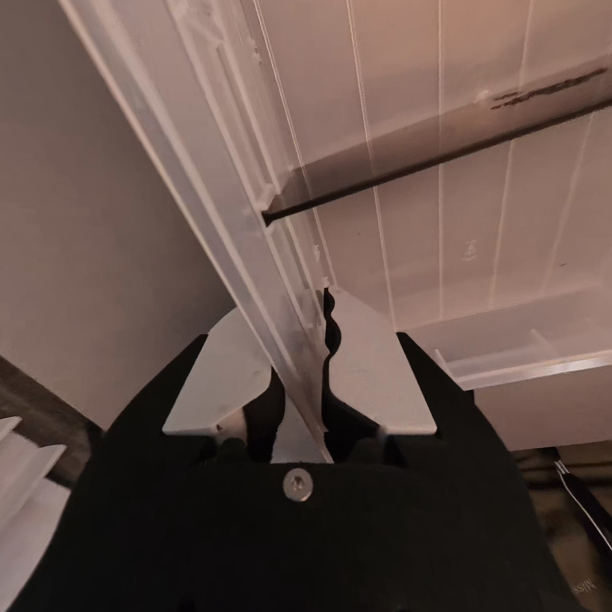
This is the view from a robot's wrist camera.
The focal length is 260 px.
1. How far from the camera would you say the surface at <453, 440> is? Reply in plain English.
Maybe 2.4 inches.
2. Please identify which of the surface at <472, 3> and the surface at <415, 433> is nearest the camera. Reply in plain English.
The surface at <415, 433> is closest.
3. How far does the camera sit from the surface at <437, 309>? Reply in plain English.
It's about 7.5 inches away.
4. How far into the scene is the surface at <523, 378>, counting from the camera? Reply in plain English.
Approximately 6.3 inches.
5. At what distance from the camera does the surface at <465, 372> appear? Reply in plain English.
It's roughly 6.6 inches from the lens.
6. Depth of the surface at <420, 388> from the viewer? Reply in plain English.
That's 2.9 inches.
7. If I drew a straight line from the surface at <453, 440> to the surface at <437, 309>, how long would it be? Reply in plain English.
Estimated: 5.7 inches.
